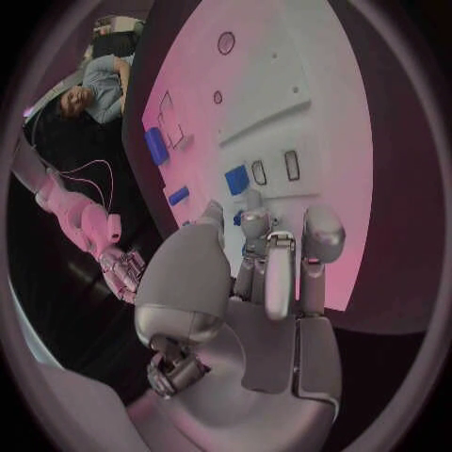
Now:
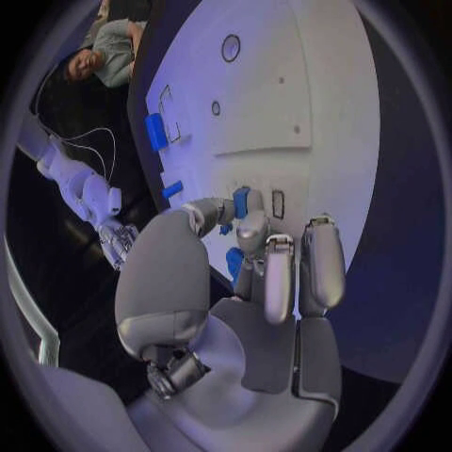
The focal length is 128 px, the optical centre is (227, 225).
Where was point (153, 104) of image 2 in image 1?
[152, 119]
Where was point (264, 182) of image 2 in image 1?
[273, 149]
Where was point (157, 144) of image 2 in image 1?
[158, 156]
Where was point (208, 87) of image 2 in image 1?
[208, 81]
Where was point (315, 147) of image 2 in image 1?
[314, 101]
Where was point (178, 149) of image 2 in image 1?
[181, 154]
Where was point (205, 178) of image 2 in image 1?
[212, 172]
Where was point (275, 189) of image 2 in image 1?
[287, 151]
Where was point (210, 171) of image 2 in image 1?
[217, 163]
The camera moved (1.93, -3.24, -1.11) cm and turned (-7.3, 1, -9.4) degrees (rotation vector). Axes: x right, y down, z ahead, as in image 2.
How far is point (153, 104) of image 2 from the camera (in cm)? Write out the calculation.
Same point in image 1: (152, 119)
Lens distortion: too large to triangulate
Depth by eye ≈ 19.9 cm
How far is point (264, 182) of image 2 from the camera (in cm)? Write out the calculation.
Same point in image 1: (273, 149)
Lens distortion: too large to triangulate
Depth by eye ≈ 11.4 cm
